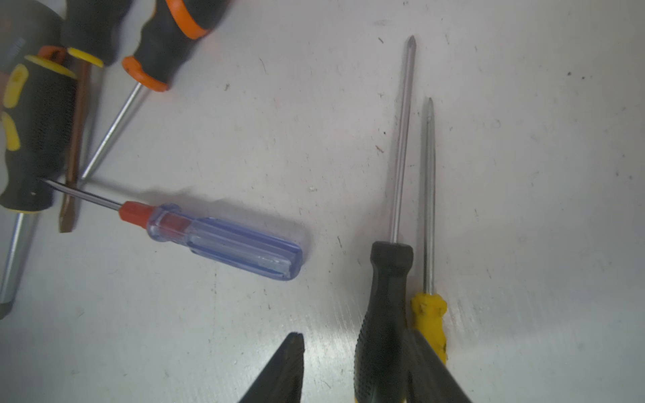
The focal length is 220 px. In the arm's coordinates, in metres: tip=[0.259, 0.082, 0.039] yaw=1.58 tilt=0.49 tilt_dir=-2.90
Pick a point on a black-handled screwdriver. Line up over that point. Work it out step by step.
Black-handled screwdriver: at (382, 314)
Spot straight below the gripper: (345, 311)
Offset right in the picture ≈ 0.018 m
Offset up in the picture ≈ 0.009 m
Picture right, in the arm's axes = (cos(yaw), sin(yaw)) = (cos(1.58), sin(1.58)) = (-0.009, 1.000)
Picture up, in the arm's axes = (-sin(yaw), cos(yaw)) = (-1.000, -0.009)
Move = offset right × picture right + offset up × picture up = 0.018 × (-0.009, 1.000) + 0.009 × (-1.000, -0.009) = (-0.009, 0.018) m
New position = tip + move = (0.259, 0.082) + (-0.009, 0.018) = (0.250, 0.100) m
Distance to move = √((-0.009)² + 0.018²) = 0.02012 m
Lined up before the move (within 0.02 m)? 0.02012 ≥ 0.02, so no
